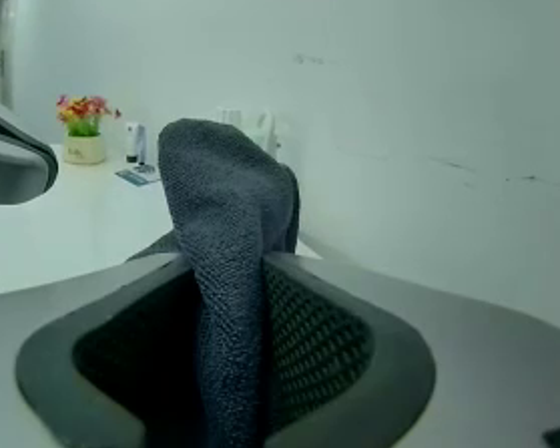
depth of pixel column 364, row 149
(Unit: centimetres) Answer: 49.3 cm
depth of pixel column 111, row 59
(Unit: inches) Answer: 33.4 in
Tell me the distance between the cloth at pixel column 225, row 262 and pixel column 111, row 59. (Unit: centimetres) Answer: 110.1 cm
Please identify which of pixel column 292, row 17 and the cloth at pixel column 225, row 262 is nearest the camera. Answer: the cloth at pixel column 225, row 262
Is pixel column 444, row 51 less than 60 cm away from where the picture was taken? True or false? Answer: true
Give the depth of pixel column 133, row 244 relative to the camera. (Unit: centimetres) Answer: 48.2 cm
